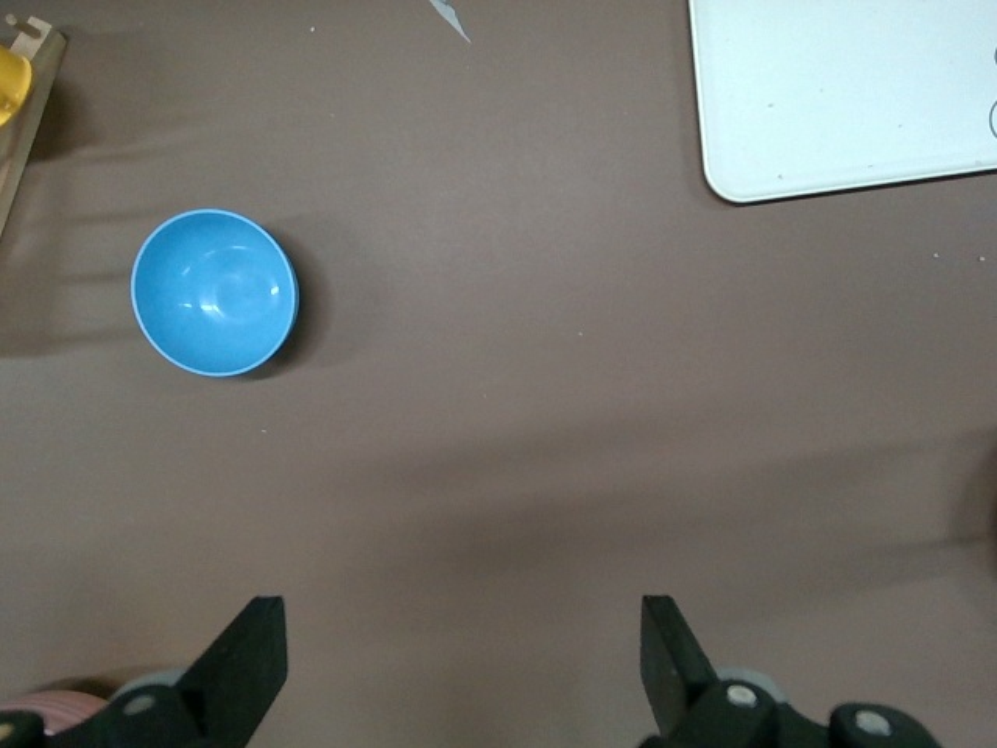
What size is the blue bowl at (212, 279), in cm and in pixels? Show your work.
Actual span: about 13.1 cm
Edge pixels: (153, 232), (273, 352)
Span in the image = sqrt((273 - 153)^2 + (352 - 232)^2) = 170 px
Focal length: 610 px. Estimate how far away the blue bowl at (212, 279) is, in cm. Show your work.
Distance = focal length * actual span / span in the image = 610 * 13.1 / 170 = 47.0 cm
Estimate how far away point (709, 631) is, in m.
0.573
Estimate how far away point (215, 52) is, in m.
0.513
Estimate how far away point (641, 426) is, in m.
0.549
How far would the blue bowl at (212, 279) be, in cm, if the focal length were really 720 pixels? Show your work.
Distance = focal length * actual span / span in the image = 720 * 13.1 / 170 = 55.5 cm
